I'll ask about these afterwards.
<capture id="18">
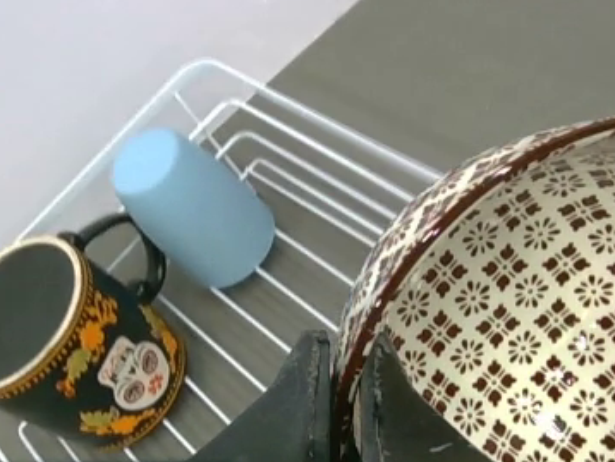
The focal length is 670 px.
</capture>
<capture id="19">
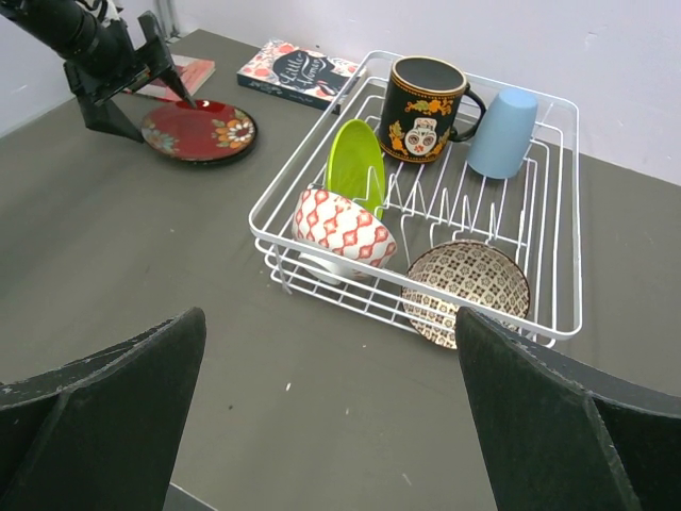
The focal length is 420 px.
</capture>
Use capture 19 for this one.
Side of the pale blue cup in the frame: right.
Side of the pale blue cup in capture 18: left.
